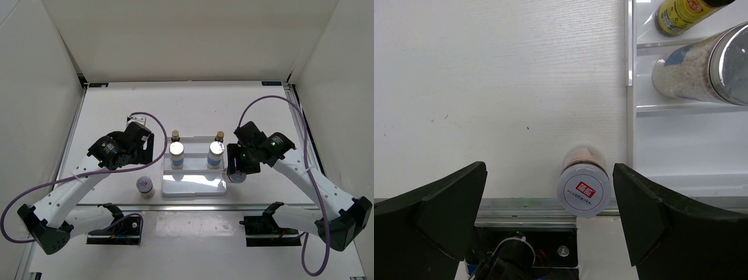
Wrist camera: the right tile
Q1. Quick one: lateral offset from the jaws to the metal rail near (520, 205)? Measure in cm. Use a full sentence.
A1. Seen from the wrist camera, the metal rail near (520, 205) is offset from the fingertips by 5.5 centimetres to the left.

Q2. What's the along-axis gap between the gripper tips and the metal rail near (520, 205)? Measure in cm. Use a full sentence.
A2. The axial distance from the jaws to the metal rail near (520, 205) is 7.8 centimetres.

